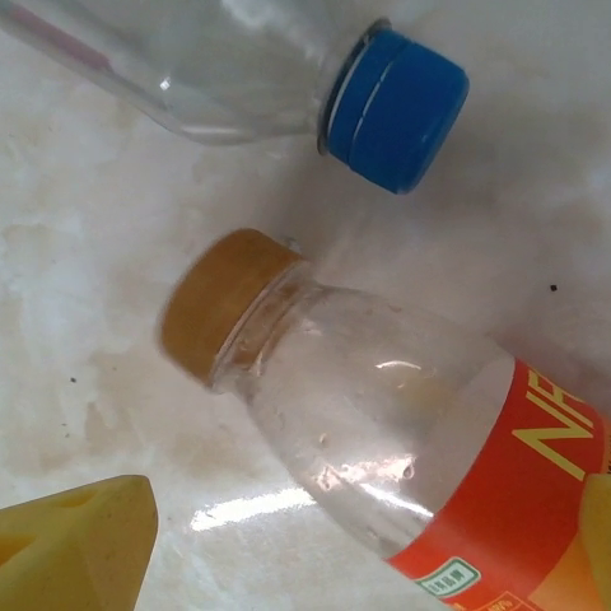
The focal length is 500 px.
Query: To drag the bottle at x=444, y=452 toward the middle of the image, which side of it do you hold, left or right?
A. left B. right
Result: A. left
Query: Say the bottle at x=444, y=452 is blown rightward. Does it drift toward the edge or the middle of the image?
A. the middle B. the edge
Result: B. the edge
